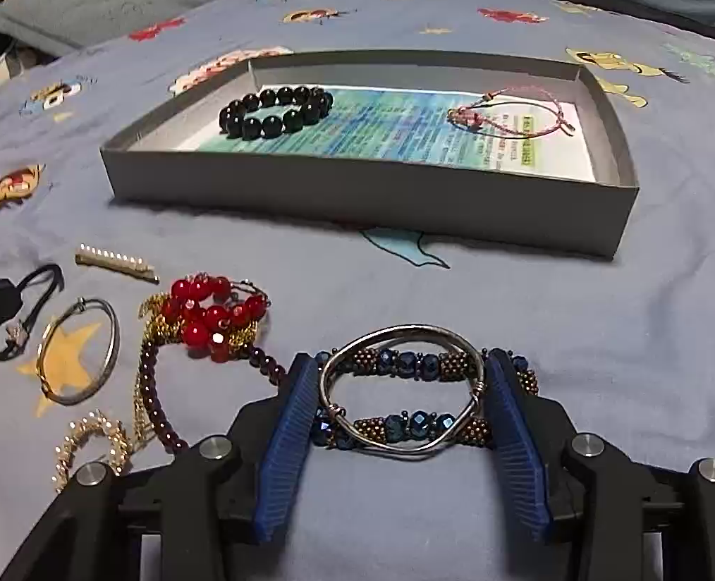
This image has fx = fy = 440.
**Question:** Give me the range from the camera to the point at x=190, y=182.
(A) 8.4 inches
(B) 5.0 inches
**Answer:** A

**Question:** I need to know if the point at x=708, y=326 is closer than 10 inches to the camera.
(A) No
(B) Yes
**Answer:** B

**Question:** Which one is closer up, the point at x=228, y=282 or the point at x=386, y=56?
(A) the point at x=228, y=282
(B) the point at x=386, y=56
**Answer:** A

